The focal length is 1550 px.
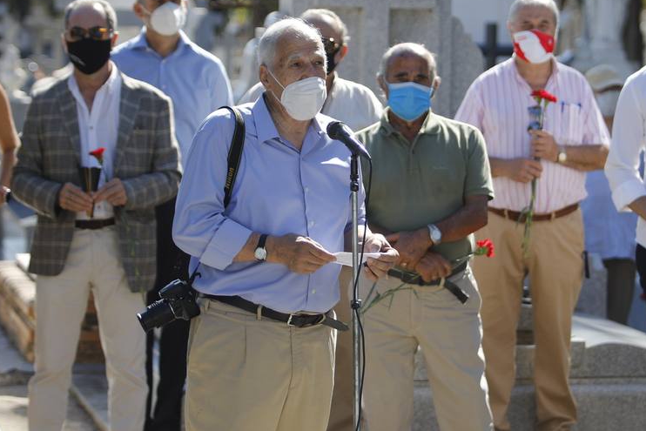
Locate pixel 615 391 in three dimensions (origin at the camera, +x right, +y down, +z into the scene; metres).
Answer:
(1.40, 0.84, 7.35)

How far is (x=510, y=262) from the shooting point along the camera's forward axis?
6972 mm

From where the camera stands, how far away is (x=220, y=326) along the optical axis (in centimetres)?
478

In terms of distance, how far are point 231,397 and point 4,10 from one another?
114 ft

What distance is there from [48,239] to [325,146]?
2021 millimetres

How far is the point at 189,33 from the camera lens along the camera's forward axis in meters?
24.4

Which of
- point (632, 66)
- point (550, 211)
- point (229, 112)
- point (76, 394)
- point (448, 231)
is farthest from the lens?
point (632, 66)

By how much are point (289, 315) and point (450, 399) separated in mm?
1347

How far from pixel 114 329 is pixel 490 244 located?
5.63ft

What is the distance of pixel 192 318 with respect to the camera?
16.0ft

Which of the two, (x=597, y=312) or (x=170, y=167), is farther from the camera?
(x=597, y=312)

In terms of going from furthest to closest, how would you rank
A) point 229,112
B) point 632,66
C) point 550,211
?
point 632,66 > point 550,211 > point 229,112

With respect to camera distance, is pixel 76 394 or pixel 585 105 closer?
pixel 585 105

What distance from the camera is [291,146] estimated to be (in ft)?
15.7

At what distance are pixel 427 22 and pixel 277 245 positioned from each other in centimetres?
453

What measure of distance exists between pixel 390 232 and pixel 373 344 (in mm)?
466

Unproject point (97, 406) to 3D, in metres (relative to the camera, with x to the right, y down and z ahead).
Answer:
(-1.17, 0.99, 8.12)

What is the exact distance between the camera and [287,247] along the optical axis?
4610mm

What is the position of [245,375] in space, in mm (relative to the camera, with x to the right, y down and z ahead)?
(-237, 489, 4747)

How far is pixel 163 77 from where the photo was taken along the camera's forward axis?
7.22 metres

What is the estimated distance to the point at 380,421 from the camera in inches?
238

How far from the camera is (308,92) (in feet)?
15.3

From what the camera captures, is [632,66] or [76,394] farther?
[632,66]
